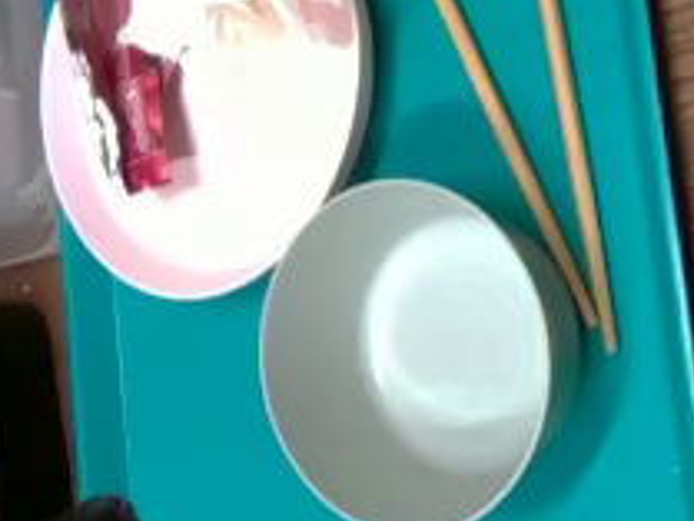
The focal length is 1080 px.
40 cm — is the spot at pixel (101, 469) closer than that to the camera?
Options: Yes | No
No

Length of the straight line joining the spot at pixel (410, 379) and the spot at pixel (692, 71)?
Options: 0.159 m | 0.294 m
0.159 m

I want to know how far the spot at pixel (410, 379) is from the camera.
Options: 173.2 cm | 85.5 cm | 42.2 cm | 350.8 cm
42.2 cm

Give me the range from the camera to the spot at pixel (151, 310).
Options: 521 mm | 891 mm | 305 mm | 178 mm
521 mm

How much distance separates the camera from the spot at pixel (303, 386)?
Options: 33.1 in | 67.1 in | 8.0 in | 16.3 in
16.3 in

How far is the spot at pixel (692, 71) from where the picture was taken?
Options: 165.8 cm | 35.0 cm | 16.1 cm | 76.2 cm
35.0 cm

